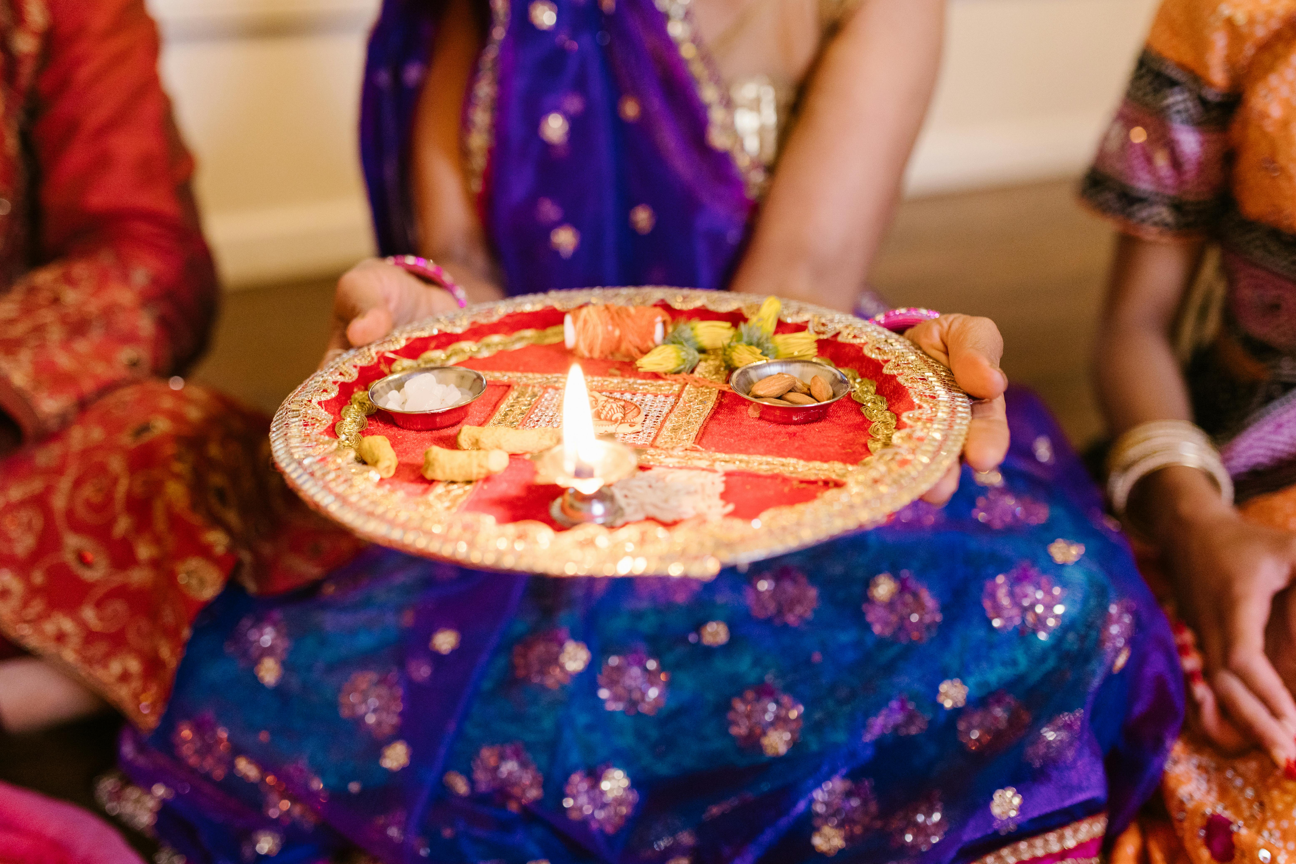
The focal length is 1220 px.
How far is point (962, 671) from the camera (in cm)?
66.6
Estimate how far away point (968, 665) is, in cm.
66.7
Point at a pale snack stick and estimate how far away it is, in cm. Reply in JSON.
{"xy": [509, 438], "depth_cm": 57.6}
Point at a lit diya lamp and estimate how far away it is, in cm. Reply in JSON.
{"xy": [583, 463], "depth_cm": 52.1}
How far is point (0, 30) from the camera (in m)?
0.921
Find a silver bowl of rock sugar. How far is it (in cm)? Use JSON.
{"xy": [428, 397], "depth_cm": 61.6}
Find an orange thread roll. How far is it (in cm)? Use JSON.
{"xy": [617, 331], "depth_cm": 66.6}
